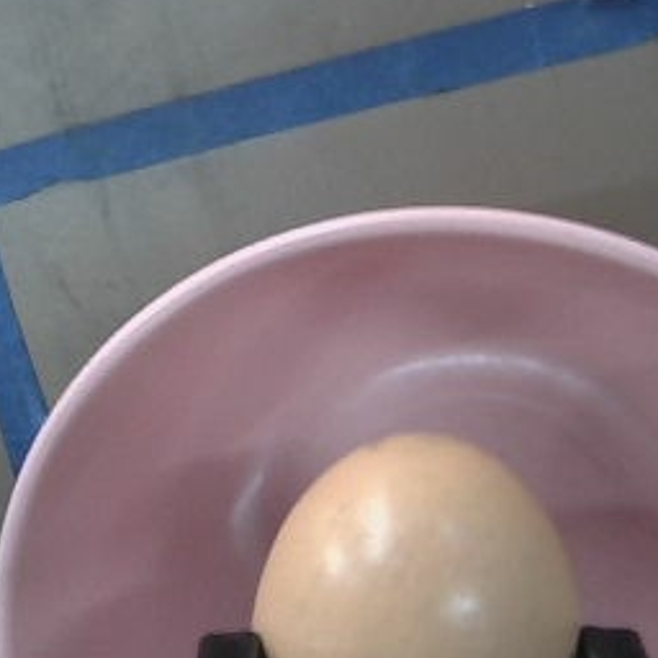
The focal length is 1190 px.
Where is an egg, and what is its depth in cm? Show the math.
Location: (415, 607)
Opposite edges: (266, 655), (571, 655)
Size in the image = 571 - 266 = 305 px
Real size ≈ 3.9 cm
Depth = focal length · real size / size in the image = 1190 · 3.9 / 305 = 15.2 cm
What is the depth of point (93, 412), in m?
0.168
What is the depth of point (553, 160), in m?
0.199
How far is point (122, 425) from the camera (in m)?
0.177
